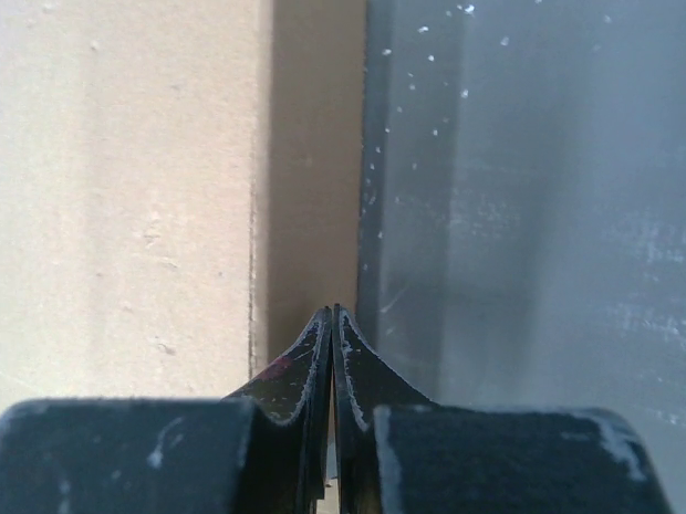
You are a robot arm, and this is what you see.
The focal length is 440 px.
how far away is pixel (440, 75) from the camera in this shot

16.2 centimetres.

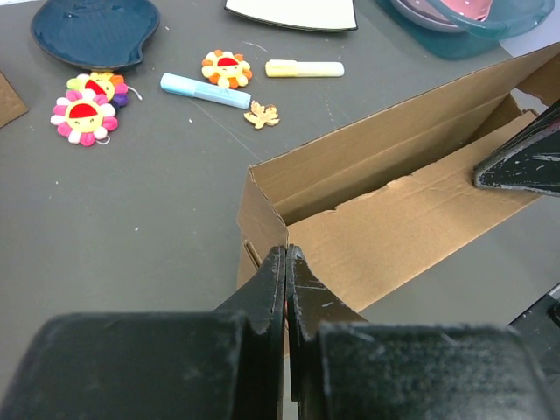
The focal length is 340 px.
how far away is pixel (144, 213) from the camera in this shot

37.1 centimetres.

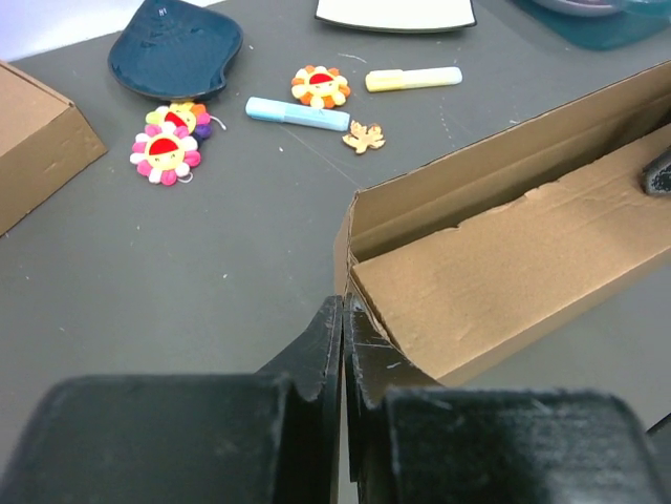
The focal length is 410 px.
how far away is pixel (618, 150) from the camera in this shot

22.4 centimetres.

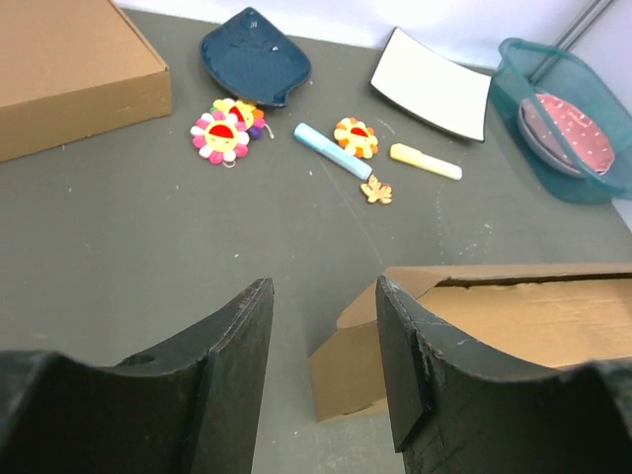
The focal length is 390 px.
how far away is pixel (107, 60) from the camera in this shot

41.6 centimetres.

